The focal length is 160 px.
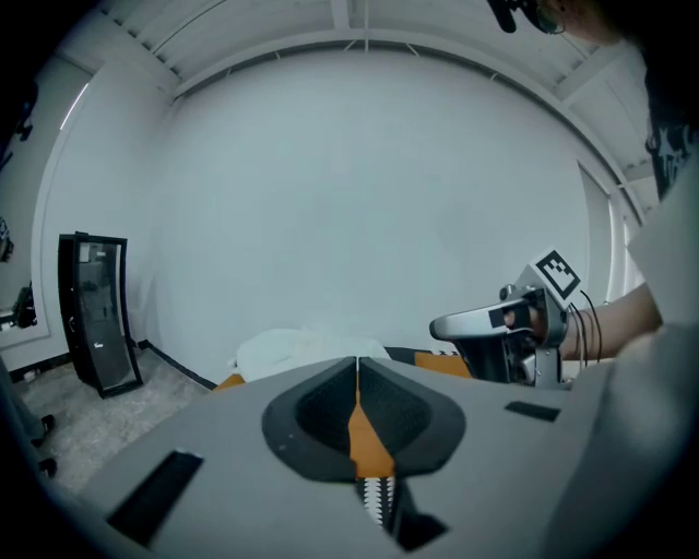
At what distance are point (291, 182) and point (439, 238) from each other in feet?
2.206

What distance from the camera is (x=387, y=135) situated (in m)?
0.580

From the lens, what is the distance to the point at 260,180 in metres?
0.569

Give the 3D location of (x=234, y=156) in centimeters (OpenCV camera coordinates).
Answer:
(-51.9, -54.0, 53.4)

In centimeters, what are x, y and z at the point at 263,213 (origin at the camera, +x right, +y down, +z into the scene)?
(-35.8, -26.6, 59.6)

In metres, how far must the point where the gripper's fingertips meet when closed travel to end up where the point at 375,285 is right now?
0.582

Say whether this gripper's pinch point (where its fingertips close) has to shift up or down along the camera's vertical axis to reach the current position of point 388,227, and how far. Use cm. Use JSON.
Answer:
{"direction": "up", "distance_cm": 26.4}

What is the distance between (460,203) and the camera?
650 millimetres

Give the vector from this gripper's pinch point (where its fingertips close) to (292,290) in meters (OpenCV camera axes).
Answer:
(-0.257, -0.003, 0.548)

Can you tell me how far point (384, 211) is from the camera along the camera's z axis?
0.639 m

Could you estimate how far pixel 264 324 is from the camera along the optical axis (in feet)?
2.224

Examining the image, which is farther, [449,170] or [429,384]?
[449,170]

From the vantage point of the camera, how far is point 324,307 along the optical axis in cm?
67.4

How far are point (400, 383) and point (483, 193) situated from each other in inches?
38.78

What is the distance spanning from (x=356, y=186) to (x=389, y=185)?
0.450 feet

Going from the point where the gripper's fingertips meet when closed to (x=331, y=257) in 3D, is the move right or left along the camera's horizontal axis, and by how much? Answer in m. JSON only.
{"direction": "left", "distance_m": 0.091}

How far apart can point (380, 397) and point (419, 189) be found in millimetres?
765

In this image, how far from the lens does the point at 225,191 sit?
1.848ft

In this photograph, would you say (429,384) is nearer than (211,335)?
Yes

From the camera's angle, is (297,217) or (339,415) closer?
(339,415)

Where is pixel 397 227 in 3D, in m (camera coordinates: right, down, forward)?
(0.185, -0.213, 0.653)

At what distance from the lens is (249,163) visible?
549 mm

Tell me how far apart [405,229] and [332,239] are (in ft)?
1.006

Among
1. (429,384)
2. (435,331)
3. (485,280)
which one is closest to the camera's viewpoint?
(429,384)

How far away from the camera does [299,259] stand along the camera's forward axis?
640mm

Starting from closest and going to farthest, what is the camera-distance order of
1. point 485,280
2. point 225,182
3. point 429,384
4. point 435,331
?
point 429,384, point 435,331, point 225,182, point 485,280

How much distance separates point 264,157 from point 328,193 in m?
0.324
